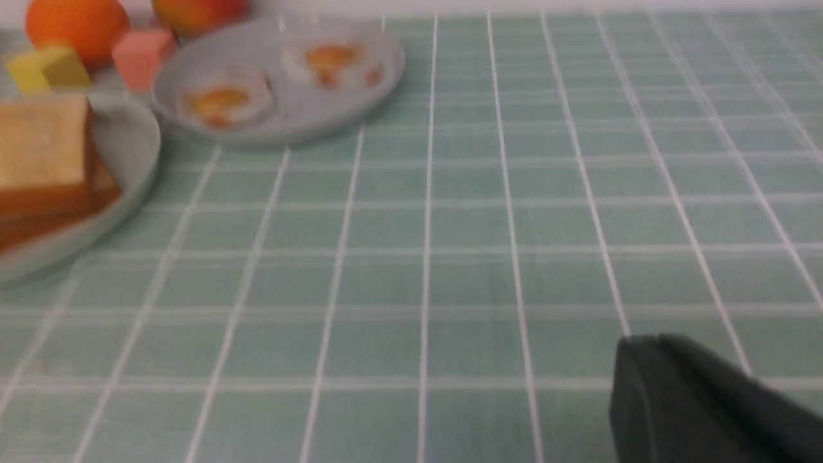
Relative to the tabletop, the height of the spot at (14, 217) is 32 mm.
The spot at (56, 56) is 38 mm above the tabletop.
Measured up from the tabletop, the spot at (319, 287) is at 0 mm.
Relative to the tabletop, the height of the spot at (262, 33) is 17 mm.
